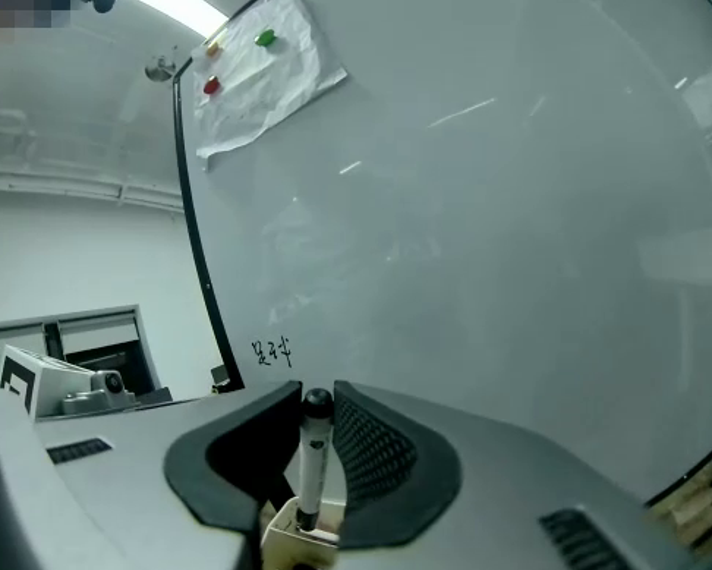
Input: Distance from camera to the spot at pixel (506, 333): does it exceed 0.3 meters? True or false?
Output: false
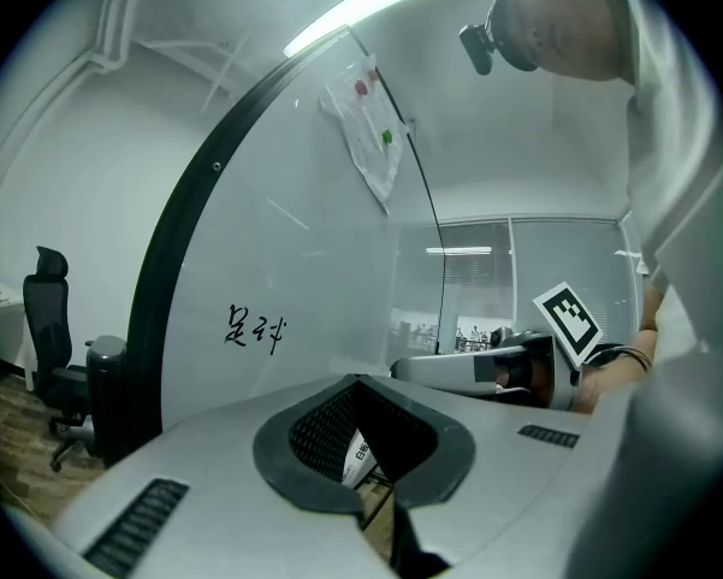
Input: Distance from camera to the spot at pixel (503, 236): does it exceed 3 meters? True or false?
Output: false
